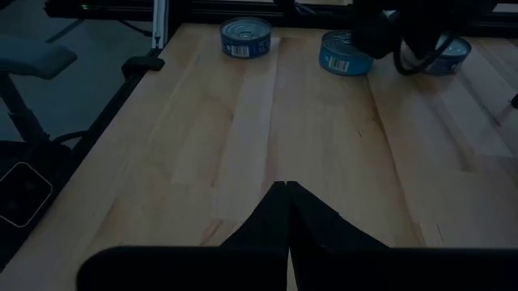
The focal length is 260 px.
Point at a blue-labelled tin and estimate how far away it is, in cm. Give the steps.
Pixel: (245, 31)
Edges: (221, 37), (269, 37)
Apparent size = 269 - 221 = 48 px
Physical size ~ 7.9 cm
Distance = focal length * physical size / apparent size = 260 * 7.9 / 48 = 42.8 cm
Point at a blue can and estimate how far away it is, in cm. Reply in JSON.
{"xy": [445, 65], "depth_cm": 39.5}
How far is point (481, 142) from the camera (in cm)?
30.3
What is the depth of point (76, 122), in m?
0.33
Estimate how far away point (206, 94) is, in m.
0.36
